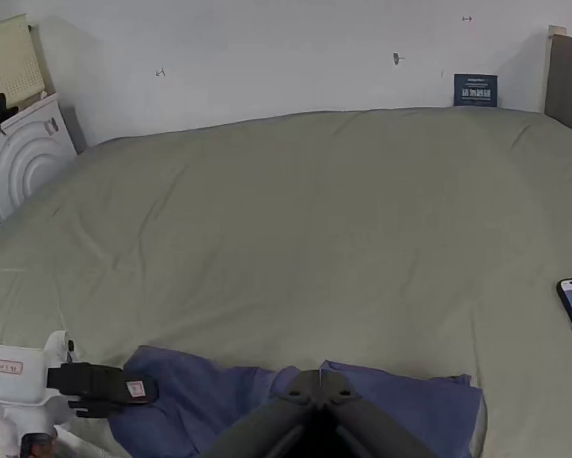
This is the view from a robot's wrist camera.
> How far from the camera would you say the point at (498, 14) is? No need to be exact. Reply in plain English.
It's about 0.81m away.
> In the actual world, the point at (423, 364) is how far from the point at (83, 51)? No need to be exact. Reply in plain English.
roughly 1.80m
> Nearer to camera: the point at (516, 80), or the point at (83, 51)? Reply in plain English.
The point at (516, 80) is nearer the lens.
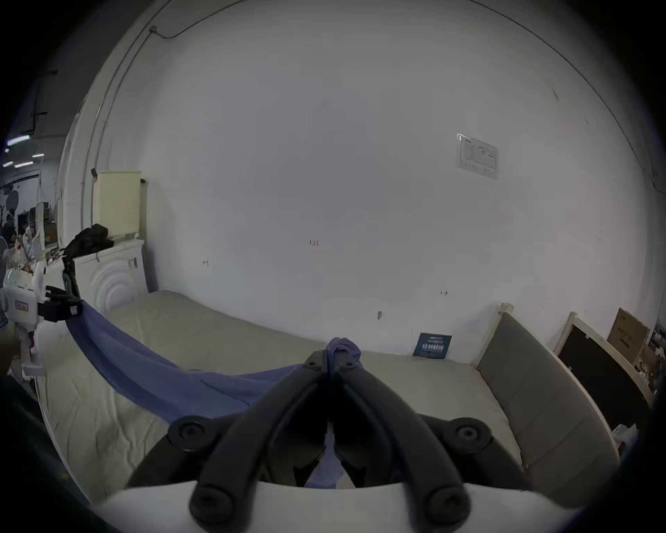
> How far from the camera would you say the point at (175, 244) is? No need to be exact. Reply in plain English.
It's about 1.00m away.
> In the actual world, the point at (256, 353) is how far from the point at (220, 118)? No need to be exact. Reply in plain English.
roughly 1.20m
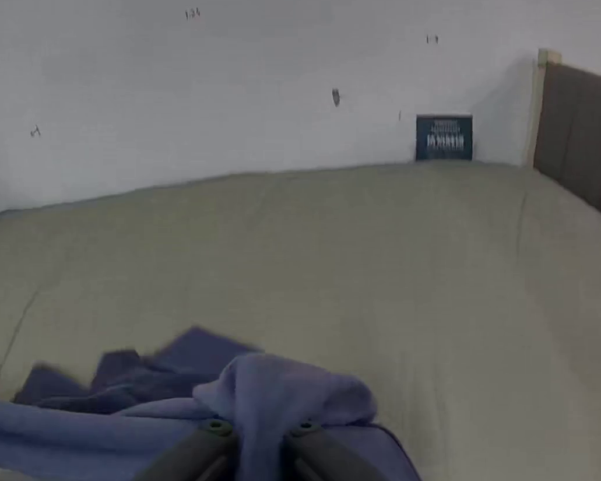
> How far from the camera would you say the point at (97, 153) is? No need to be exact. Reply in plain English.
It's about 0.89m away.
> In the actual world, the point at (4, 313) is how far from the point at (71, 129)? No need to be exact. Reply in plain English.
roughly 0.65m
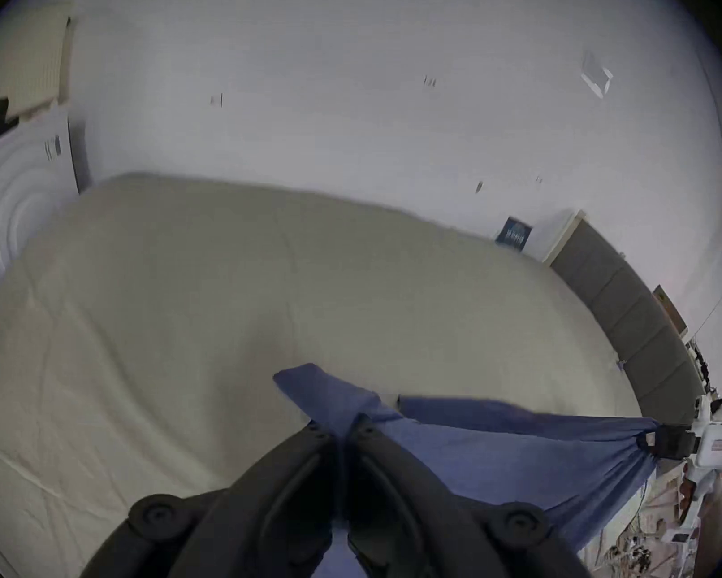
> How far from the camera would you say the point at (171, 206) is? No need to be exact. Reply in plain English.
It's about 0.52m away.
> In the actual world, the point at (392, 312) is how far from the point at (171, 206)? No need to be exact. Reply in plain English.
roughly 0.61m
